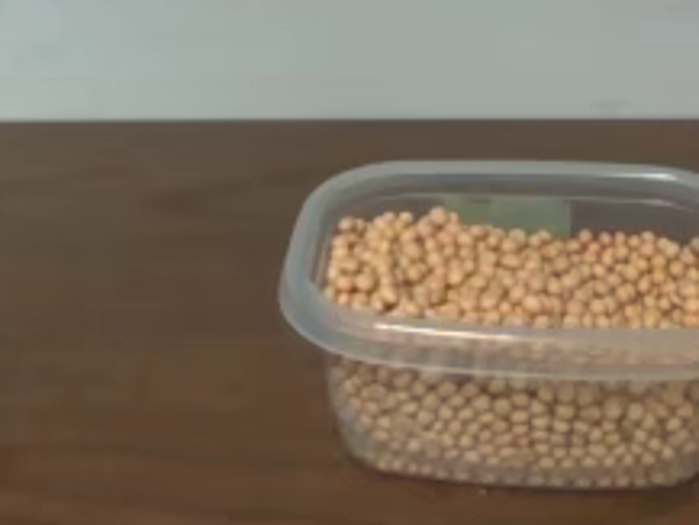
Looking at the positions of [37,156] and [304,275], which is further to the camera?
[37,156]

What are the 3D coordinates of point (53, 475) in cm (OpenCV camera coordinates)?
(-10.4, 7.5, 36.2)

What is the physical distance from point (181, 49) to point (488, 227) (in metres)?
0.292

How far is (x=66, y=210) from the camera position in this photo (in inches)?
21.07

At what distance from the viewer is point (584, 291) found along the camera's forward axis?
14.38 inches

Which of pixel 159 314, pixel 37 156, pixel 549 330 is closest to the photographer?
pixel 549 330

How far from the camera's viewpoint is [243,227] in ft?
1.698

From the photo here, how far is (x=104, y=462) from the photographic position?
369 millimetres

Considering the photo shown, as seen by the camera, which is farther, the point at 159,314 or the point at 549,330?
the point at 159,314

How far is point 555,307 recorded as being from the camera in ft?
1.144

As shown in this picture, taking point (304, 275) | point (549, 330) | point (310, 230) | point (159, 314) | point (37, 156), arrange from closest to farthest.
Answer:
1. point (549, 330)
2. point (304, 275)
3. point (310, 230)
4. point (159, 314)
5. point (37, 156)

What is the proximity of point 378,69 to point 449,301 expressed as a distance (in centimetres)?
29.7

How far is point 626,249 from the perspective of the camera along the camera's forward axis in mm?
387

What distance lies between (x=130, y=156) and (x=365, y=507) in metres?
0.312

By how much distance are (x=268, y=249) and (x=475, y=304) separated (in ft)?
0.572

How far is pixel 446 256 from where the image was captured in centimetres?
37.6

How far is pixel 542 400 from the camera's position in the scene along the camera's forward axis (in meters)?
0.320

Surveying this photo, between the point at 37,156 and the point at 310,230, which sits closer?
the point at 310,230

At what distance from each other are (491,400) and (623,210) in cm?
11.1

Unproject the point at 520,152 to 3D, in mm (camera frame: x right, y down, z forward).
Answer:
(95, -61, 587)

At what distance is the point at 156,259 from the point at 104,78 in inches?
7.23

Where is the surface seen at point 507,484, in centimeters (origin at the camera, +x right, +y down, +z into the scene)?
(5.3, 7.5, 35.3)

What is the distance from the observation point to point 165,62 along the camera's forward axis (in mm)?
621
